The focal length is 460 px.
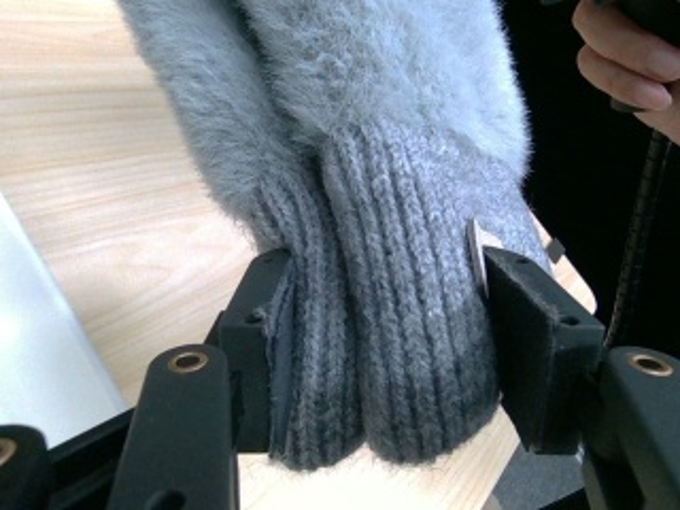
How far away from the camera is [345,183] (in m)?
0.090

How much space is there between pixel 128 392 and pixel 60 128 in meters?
0.164

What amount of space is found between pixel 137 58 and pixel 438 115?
1.033ft

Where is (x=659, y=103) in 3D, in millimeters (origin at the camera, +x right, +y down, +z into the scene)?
(145, -69, 205)

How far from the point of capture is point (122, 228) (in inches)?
10.52

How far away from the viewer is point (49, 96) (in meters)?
0.284

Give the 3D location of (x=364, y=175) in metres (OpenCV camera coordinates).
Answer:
(0.005, -0.015, 0.089)

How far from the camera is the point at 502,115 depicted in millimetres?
128

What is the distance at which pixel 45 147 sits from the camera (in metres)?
0.266

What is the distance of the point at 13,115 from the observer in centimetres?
26.5

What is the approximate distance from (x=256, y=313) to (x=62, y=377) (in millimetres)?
110

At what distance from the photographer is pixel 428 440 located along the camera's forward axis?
0.083 meters

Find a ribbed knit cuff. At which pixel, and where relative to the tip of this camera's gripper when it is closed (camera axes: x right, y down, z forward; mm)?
[387,319], offset (-3, 4, -29)

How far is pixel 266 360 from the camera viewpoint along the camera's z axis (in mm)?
73

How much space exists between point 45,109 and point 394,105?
268 millimetres

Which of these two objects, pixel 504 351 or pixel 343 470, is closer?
pixel 504 351

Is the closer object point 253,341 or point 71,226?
point 253,341

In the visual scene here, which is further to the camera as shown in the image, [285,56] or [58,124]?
[58,124]
